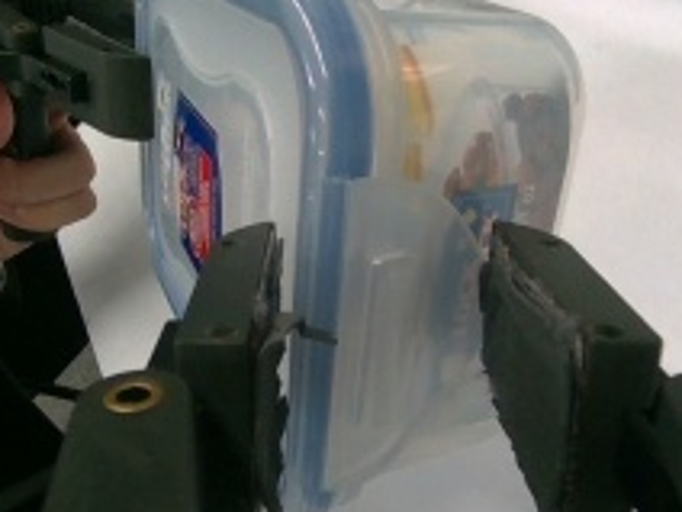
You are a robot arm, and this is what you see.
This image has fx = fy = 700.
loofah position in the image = loofah not visible
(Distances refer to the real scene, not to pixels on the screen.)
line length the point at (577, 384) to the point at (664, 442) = 10 millimetres
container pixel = (352, 130)
